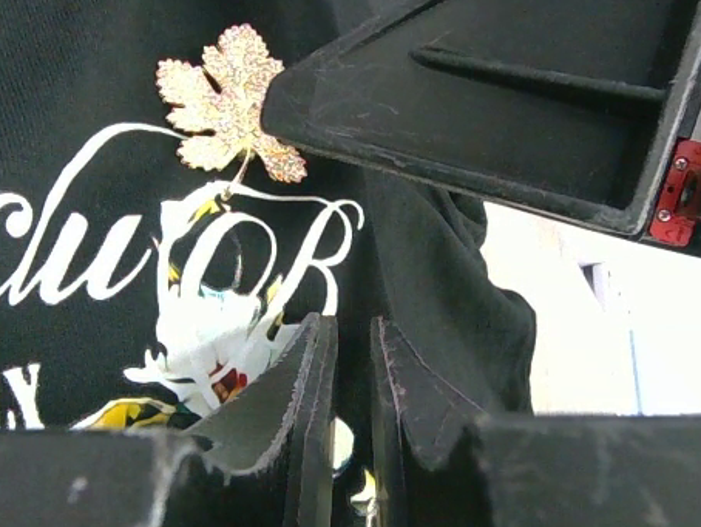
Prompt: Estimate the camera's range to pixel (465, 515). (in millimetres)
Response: The camera is 38mm from pixel (465, 515).

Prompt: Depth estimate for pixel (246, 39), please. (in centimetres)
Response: Approximately 15.9cm.

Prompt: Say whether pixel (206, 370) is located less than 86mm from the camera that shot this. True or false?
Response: False

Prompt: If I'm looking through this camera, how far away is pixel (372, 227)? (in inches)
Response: I'd estimate 7.3in.

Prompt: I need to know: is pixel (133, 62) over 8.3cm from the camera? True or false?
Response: True

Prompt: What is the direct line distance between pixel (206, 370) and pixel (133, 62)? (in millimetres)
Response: About 66mm, straight-line.

